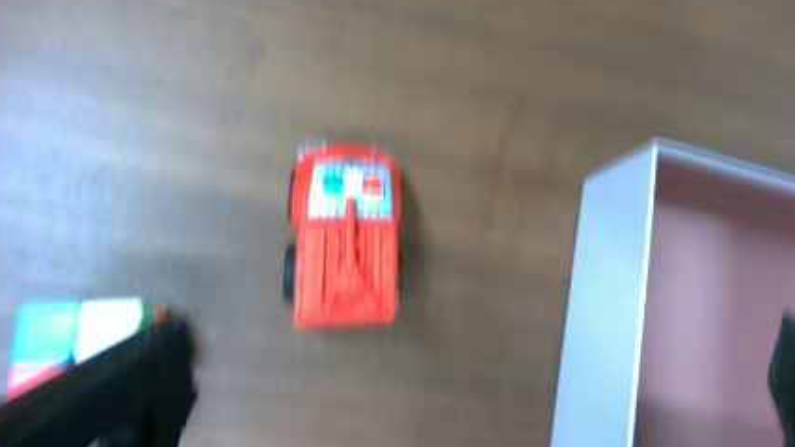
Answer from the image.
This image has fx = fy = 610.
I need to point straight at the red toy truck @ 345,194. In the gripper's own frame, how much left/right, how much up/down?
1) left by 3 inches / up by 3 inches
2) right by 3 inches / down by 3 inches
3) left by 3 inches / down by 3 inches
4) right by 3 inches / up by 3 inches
3
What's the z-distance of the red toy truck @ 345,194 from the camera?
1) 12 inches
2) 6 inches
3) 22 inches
1
